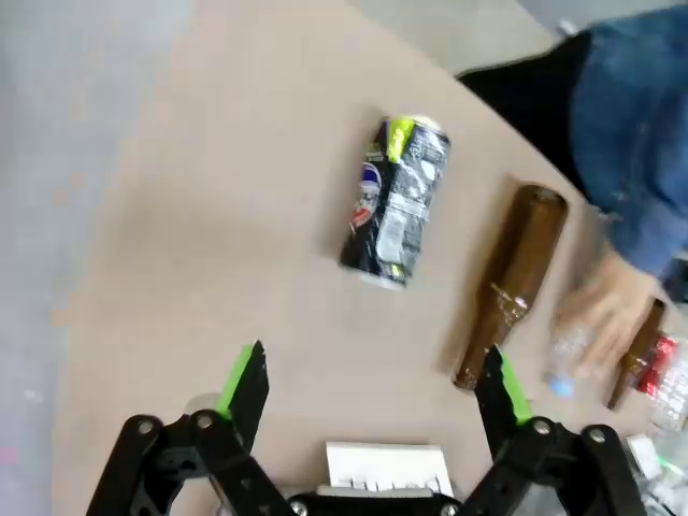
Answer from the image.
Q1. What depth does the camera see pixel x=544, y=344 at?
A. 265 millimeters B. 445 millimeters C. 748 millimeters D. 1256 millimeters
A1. B. 445 millimeters

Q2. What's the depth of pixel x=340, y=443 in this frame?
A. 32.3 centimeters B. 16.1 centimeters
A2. A. 32.3 centimeters

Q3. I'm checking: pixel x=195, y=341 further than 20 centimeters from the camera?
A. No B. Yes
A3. B. Yes

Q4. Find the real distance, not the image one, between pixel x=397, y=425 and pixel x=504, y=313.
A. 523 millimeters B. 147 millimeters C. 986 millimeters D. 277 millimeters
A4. B. 147 millimeters

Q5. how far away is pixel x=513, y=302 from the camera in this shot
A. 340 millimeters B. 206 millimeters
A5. A. 340 millimeters

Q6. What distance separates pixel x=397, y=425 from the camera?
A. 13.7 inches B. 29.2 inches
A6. A. 13.7 inches

